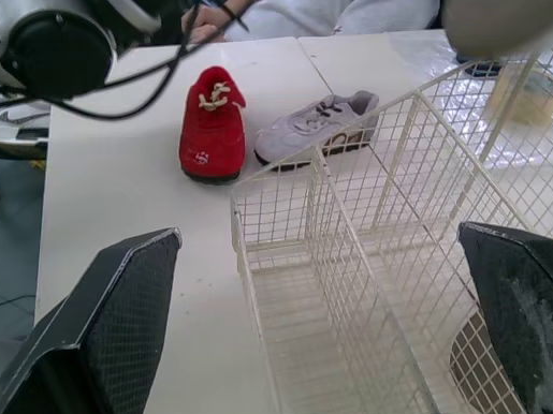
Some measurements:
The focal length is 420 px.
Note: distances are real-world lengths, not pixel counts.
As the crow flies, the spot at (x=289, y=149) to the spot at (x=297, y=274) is fifteen centimetres.
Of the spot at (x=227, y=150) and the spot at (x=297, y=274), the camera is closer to the spot at (x=297, y=274).
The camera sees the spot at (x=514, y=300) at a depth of seven centimetres.
